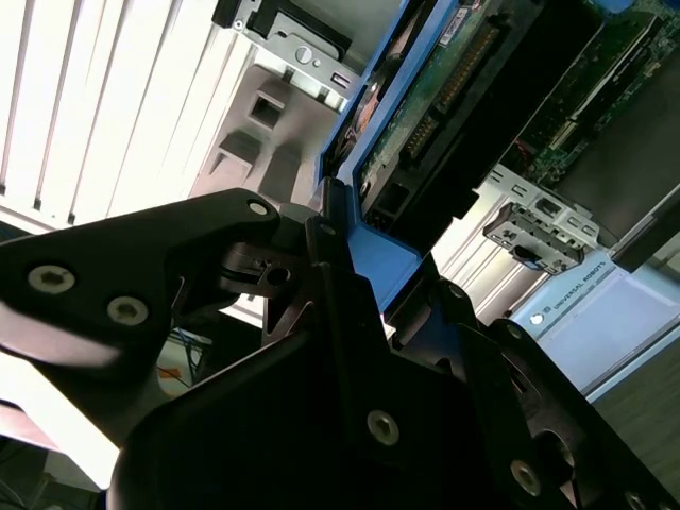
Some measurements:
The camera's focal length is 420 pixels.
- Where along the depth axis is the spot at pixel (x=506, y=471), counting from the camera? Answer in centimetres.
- Approximately 7.0 cm
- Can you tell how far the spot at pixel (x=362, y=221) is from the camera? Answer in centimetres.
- Approximately 13.6 cm
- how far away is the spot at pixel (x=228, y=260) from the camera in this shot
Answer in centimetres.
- Approximately 10.9 cm
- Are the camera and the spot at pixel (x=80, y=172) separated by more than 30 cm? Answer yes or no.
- Yes
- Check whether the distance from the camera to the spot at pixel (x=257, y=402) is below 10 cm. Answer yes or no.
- Yes
